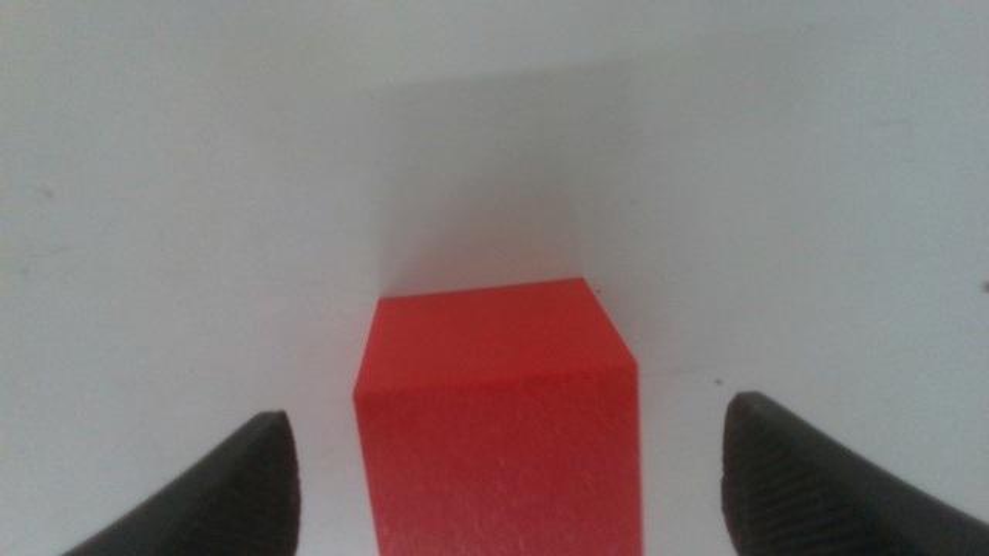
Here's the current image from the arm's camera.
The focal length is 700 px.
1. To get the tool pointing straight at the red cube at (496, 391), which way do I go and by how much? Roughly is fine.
Left: 0 centimetres, then up: 1 centimetre
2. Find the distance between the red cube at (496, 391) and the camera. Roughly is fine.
12 centimetres
